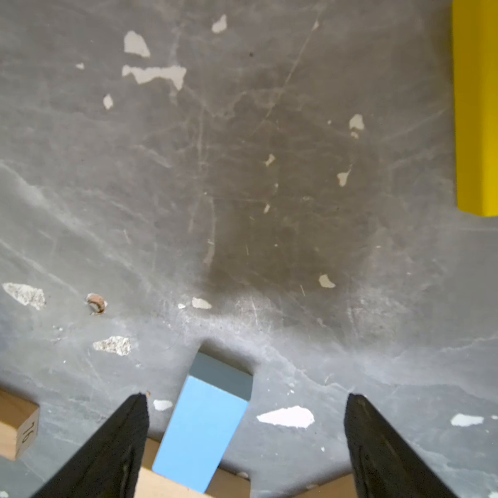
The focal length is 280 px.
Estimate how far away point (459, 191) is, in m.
0.10
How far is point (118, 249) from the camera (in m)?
0.12
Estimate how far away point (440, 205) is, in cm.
10.0
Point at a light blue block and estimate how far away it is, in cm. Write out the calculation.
Position in the image: (216, 389)
Opposite edges: (173, 411), (232, 436)
Size in pixels = √((232 - 173)² + (436 - 411)²) = 64 px
Real size ≈ 2.8 cm
Distance from the camera = focal length × real size / size in pixels = 280 × 2.8 / 64 = 12.2 cm
